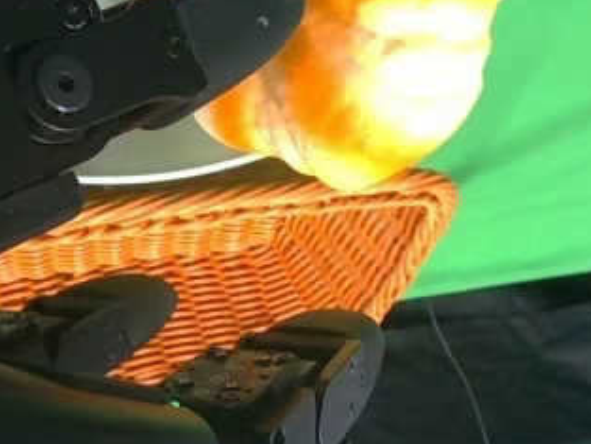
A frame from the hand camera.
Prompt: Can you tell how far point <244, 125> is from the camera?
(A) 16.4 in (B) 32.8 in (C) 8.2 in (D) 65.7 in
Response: C

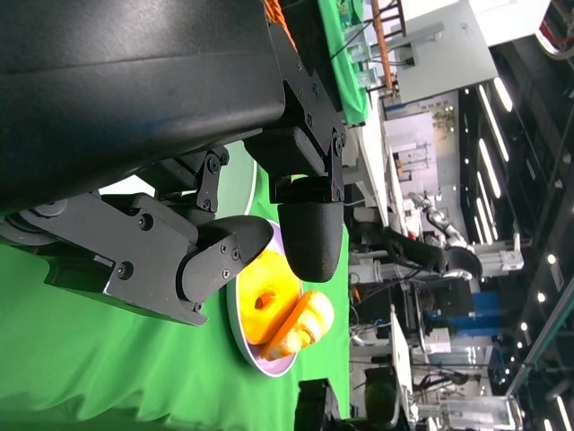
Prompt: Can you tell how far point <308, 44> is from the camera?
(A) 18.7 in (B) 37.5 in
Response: B

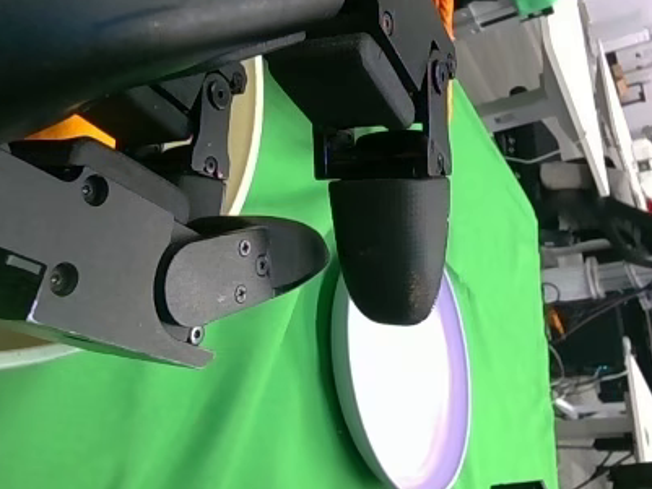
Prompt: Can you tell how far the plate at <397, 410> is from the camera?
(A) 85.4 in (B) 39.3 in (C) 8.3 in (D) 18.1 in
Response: D

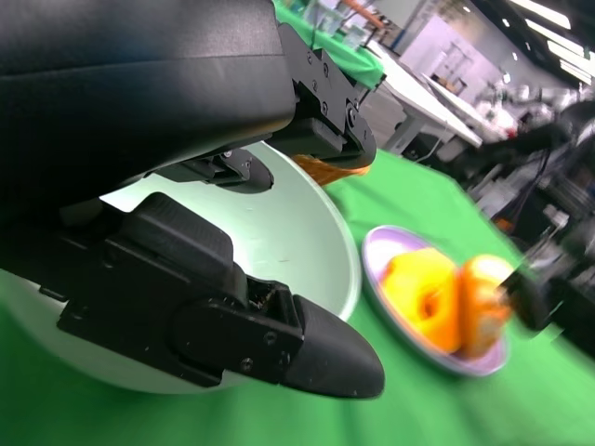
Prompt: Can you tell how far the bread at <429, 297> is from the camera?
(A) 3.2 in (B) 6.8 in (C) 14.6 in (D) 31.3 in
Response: C

